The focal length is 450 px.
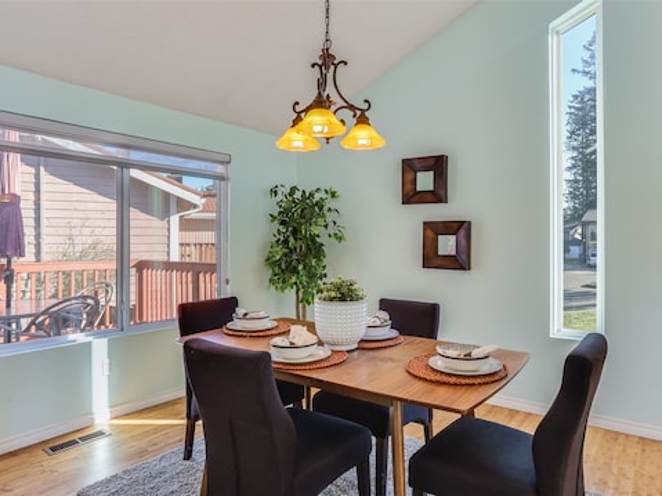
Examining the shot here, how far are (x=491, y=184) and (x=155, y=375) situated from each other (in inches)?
114

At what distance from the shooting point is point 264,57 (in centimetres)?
331

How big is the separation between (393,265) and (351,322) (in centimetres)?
200

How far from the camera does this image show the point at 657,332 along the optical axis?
264cm

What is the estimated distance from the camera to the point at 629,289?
8.98 feet

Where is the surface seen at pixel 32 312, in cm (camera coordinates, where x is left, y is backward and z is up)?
(187, -302, -41)

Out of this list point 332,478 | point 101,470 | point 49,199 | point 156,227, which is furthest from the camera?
point 156,227

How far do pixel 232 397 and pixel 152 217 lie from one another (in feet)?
7.95

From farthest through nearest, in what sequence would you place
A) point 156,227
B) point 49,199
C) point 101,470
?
point 156,227 > point 49,199 > point 101,470

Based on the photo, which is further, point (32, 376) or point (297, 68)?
point (297, 68)

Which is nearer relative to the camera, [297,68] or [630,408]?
[630,408]

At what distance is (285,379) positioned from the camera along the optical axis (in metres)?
1.74

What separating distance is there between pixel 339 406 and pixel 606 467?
153 cm

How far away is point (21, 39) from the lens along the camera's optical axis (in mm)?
2615

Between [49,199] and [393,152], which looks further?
[393,152]

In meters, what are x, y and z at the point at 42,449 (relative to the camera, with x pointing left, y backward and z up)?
(1.69, -2.83, -1.19)

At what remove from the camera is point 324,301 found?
196cm

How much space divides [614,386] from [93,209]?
3.70m

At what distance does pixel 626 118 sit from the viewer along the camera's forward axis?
2.73 m

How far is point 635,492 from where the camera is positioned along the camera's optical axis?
210 centimetres

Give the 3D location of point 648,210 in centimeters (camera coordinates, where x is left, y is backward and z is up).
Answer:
(-199, -265, 23)

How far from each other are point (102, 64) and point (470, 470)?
3.03 m

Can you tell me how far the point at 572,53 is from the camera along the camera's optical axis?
121 inches
